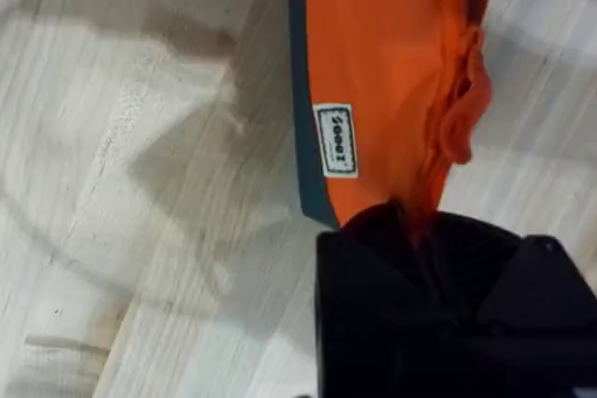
Quick question, how long is the small white label? Tell me briefly. Estimated 3.4 centimeters.
What's the minimum gripper opening that fits around the small white label? Answer in a sentence. I'd put it at 1.7 centimeters.
Let me check the distance from the orange fabric at <394, 35> to the small white label at <333, 117>. Tell me briefly. Straight line: 4.4 centimeters.
In this picture, how far from the camera is the orange fabric? Answer in a sentence. Its depth is about 17.2 centimeters.
